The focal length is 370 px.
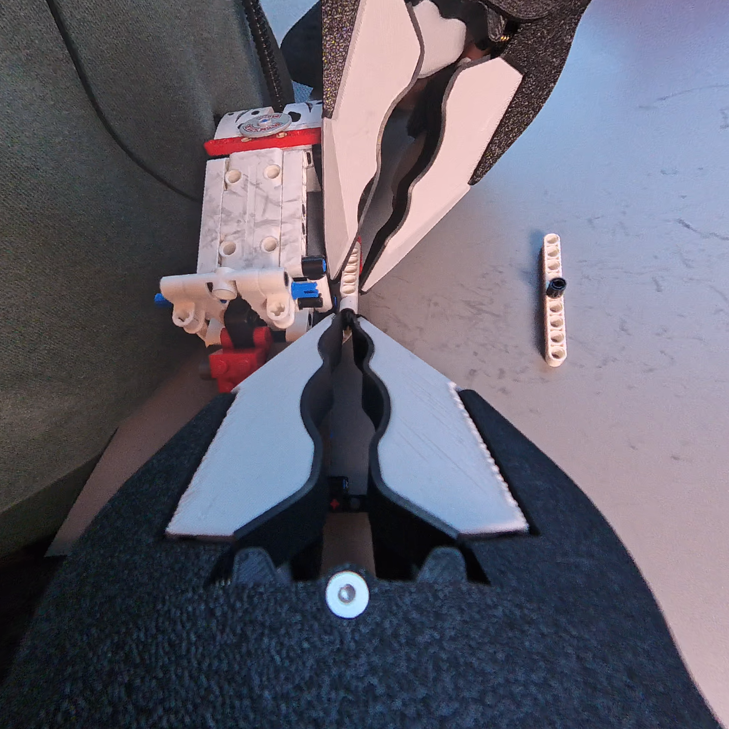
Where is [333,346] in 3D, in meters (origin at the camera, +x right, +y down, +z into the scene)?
(-0.011, -0.006, 0.123)

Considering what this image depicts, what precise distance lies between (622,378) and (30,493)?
286 millimetres

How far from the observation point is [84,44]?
123 millimetres

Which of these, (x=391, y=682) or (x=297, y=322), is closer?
(x=391, y=682)

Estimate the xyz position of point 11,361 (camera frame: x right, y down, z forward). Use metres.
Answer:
(-0.136, -0.002, 0.137)

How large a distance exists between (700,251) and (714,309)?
0.032 m

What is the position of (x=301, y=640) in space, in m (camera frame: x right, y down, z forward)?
(-0.008, 0.035, 0.048)

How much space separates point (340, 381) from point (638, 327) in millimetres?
144

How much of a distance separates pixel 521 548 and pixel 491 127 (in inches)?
5.98

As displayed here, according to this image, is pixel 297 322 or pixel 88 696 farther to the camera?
pixel 297 322

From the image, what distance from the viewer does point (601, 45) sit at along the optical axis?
0.805ft

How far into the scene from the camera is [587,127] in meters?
0.224

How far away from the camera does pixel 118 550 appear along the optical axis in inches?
2.37

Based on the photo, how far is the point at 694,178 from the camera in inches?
7.74

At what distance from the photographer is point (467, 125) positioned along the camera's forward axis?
14.5cm

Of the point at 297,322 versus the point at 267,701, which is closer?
the point at 267,701

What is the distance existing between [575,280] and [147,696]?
0.215 metres

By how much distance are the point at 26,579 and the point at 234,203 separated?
20.8 centimetres

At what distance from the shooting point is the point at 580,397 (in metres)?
0.171

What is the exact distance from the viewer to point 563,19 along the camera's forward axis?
13.3 cm

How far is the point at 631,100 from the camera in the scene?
22.4cm
